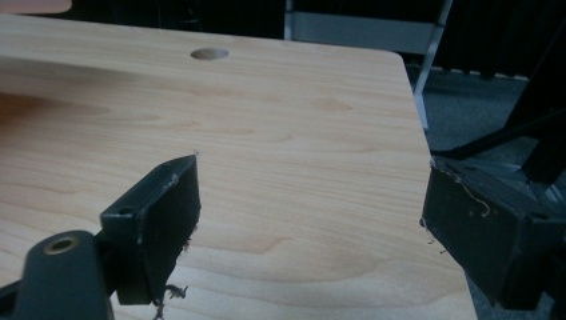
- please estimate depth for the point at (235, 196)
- Around 182 mm.
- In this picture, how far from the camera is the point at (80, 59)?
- Around 353 mm.
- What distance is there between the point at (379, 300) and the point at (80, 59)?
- Around 412 mm.
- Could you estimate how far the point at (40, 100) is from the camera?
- Around 270 mm.
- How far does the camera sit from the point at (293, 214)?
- Around 173 mm.
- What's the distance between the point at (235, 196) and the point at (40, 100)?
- Around 230 mm.
